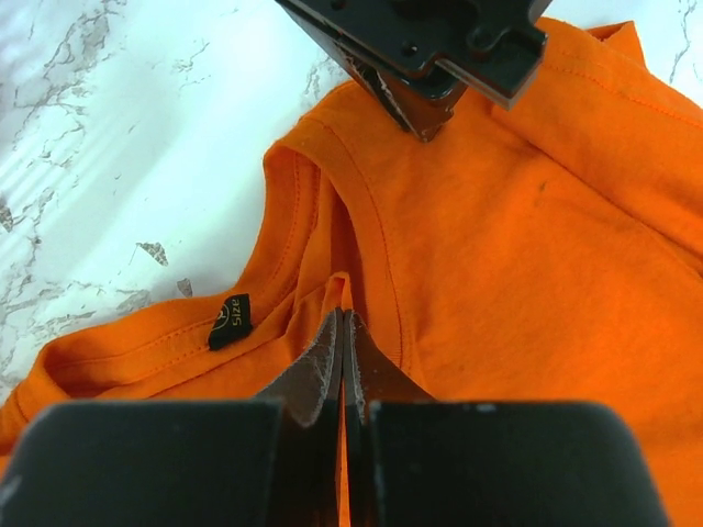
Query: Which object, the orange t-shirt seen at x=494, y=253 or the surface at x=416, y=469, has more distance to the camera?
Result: The orange t-shirt seen at x=494, y=253
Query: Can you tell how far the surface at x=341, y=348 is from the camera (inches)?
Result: 4.4 in
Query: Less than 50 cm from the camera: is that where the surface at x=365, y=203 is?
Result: Yep
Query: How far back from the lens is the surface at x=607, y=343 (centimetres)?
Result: 17.7 cm
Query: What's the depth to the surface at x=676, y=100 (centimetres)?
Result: 16.3 cm
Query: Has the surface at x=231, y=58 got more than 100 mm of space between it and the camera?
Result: Yep
